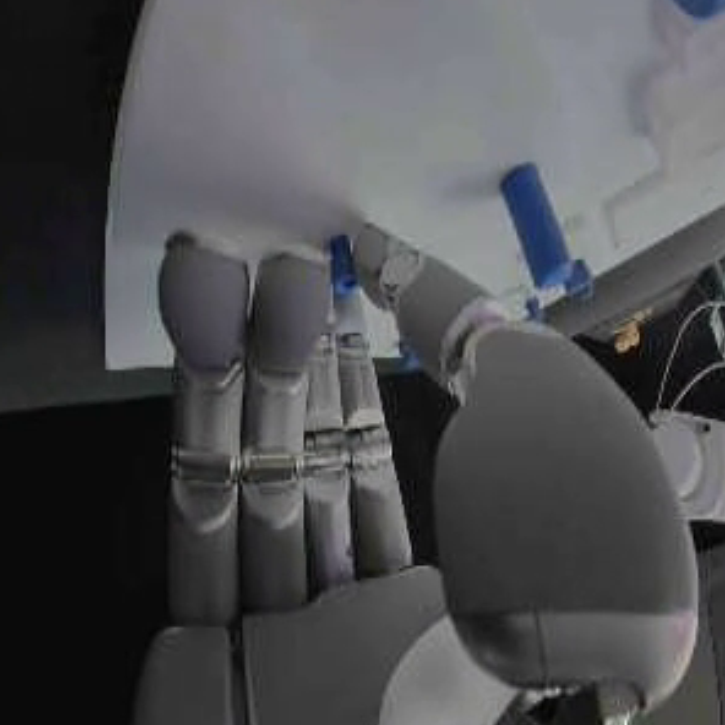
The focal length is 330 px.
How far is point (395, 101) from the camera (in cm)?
8.2
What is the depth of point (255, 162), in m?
0.082
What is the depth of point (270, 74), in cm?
6.1
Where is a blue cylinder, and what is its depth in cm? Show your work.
Pixel: (535, 221)
Edges: (516, 167), (558, 285)
Span in pixels = √((558 − 516)² + (285 − 167)²) = 125 px
Physical span ≈ 4.0 cm
Distance from the camera = focal length × physical span ÷ span in pixels = 330 × 4.0 ÷ 125 = 10.6 cm
